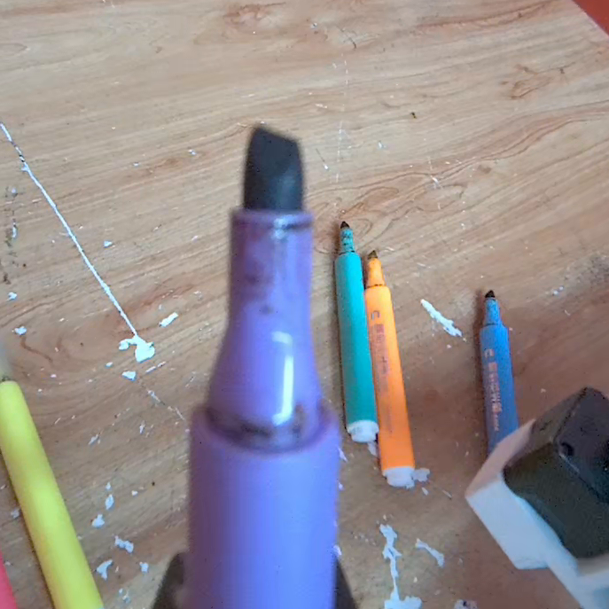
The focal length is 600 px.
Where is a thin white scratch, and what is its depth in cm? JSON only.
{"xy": [145, 347], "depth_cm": 29.6}
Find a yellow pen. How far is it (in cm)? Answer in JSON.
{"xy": [57, 546], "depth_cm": 23.1}
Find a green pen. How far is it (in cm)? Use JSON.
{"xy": [352, 292], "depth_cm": 32.8}
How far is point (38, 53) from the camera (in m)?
0.39
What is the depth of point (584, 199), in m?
0.44
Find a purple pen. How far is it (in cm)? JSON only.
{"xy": [263, 428], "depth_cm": 5.3}
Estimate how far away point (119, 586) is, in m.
0.24
